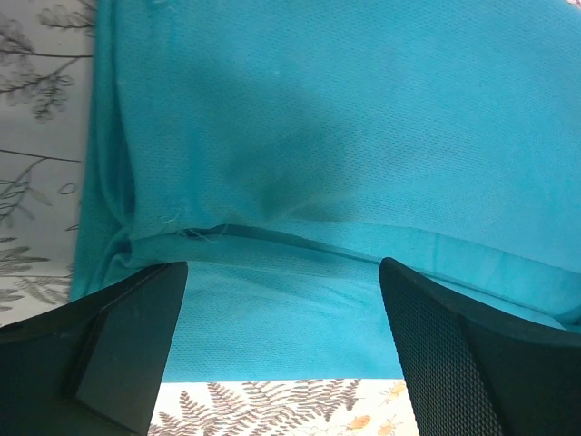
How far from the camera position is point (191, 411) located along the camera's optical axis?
21.5 centimetres

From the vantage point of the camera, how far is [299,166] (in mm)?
153

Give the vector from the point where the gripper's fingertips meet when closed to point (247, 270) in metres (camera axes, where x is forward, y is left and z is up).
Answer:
(0.021, 0.016, -0.005)

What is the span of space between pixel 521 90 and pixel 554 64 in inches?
0.67

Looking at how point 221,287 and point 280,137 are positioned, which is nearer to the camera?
point 280,137

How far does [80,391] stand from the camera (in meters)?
0.07

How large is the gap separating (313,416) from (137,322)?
20.3 centimetres

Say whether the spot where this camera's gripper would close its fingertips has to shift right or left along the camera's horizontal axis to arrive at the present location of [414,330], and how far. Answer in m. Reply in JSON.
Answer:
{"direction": "right", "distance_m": 0.041}

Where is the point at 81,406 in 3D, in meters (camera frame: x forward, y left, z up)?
(0.075, 0.043, -0.039)

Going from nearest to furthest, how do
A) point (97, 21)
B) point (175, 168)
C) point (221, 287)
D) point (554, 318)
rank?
1. point (97, 21)
2. point (175, 168)
3. point (221, 287)
4. point (554, 318)

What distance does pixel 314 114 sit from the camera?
0.14 meters

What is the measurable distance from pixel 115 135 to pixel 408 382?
0.424ft

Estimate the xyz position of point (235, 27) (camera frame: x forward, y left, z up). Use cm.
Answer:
(11.9, 1.6, 6.5)

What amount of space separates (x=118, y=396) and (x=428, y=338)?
8.4cm

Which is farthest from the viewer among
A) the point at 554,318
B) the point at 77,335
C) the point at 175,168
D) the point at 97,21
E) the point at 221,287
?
the point at 554,318

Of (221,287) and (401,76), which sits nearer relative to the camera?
(401,76)

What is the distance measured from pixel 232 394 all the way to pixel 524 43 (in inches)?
9.39

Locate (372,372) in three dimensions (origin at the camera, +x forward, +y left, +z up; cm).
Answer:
(24.9, -6.3, -10.6)

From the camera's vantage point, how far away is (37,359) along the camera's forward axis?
0.06 metres

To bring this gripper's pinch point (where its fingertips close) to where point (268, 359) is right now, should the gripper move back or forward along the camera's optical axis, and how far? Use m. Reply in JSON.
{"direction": "forward", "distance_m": 0.057}

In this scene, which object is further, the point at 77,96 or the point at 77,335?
the point at 77,96

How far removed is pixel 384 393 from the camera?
27.0cm

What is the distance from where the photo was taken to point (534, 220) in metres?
0.22

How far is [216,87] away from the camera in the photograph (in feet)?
0.42

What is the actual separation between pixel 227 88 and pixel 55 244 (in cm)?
9.0

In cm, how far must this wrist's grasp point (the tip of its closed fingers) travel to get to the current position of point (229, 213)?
3.1

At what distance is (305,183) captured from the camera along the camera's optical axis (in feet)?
0.51
